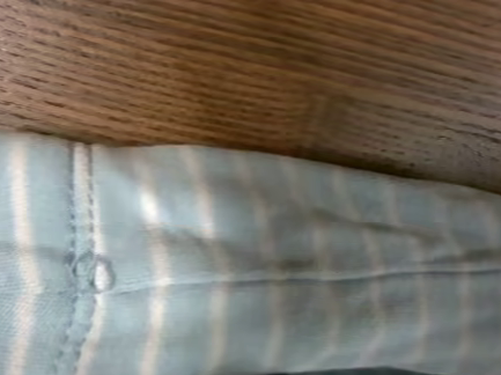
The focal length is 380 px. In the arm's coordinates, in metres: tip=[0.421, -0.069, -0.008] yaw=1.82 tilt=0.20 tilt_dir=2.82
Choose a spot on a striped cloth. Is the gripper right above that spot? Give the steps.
Striped cloth: pixel (177, 266)
Spot straight below the gripper: (209, 342)
Gap right in the image ≈ -0.008 m
Gap up in the image ≈ 0.027 m
Image right, in the arm's axes = (cos(yaw), sin(yaw)) = (cos(1.82), sin(1.82)) = (-0.247, 0.969)
Image up, in the arm's axes = (-sin(yaw), cos(yaw)) = (-0.969, -0.247)
Move = gap right × image right + gap up × image up = -0.008 × (-0.247, 0.969) + 0.027 × (-0.969, -0.247) = (-0.024, -0.014) m
Goal = tip + move = (0.421, -0.069) + (-0.024, -0.014) = (0.397, -0.083) m
Distance to move = √((-0.024)² + (-0.014)²) = 0.028 m
Lined up (within 0.02 m)? 0.028 ≥ 0.02, so no
